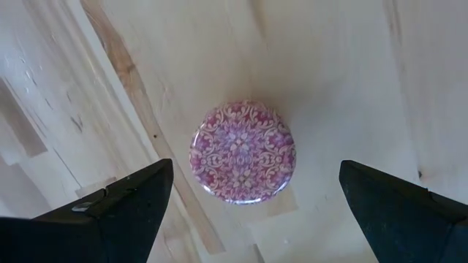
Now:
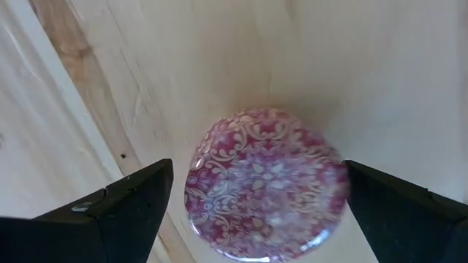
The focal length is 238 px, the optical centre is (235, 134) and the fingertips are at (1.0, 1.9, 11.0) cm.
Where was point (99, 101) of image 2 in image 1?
[140, 99]
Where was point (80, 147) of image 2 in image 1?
[128, 132]
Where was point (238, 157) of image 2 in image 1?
[219, 128]
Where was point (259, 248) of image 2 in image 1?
[237, 190]
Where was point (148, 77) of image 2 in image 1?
[169, 80]
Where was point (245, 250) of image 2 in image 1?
[229, 192]
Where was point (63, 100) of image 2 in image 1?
[118, 100]
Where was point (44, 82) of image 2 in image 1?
[106, 87]
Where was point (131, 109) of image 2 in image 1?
[160, 103]
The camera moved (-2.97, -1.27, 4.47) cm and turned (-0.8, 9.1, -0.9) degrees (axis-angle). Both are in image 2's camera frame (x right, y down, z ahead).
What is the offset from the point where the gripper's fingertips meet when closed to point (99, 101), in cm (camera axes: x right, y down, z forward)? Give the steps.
Same point in image 1: (140, 99)
Lens distortion: small
Corrected for the turn = (140, 99) rotated by (0.8, -9.1, 0.9) degrees = (93, 91)
Shift in y = 91 - 101 = -10 px
Pixels from centre = 91 - 134 = -43 px
Depth = (focal length * move down - pixels from centre * move ahead) / shift = (238 * (-1.27) - (-43) * 4.47) / (-10) = (-302.26 - (-192.21)) / (-10) = -110.05 / (-10) = 11.0 cm
Right of the camera = (x - centre x) * depth / focal length = (99 - 235) * 11.0 / 238 = -6.3 cm
Down from the camera = (y - centre y) * depth / focal length = (101 - 134) * 11.0 / 238 = -1.5 cm
From the fingertips = (right, down, depth) - fingertips = (-6.3, -1.5, 11.0) - (1.0, 1.9, 11.0) = (-7.3, -3.4, 0.0) cm
Would the fingertips close on that exact spot? no
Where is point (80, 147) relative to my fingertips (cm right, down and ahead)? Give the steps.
Same point in image 1: (128, 132)
Lens distortion: small
Corrected for the turn = (128, 132) rotated by (0.8, -9.1, 0.9) degrees = (79, 126)
Shift in y = 126 - 147 = -21 px
Pixels from centre = 126 - 134 = -8 px
Depth = (focal length * move down - pixels from centre * move ahead) / shift = (238 * (-1.27) - (-8) * 4.47) / (-21) = (-302.26 - (-35.76)) / (-21) = -266.5 / (-21) = 12.7 cm
Right of the camera = (x - centre x) * depth / focal length = (80 - 235) * 12.7 / 238 = -8.3 cm
Down from the camera = (y - centre y) * depth / focal length = (147 - 134) * 12.7 / 238 = 0.7 cm
From the fingertips = (right, down, depth) - fingertips = (-8.3, 0.7, 12.7) - (1.0, 1.9, 11.0) = (-9.3, -1.2, 1.7) cm
Would the fingertips close on that exact spot? no
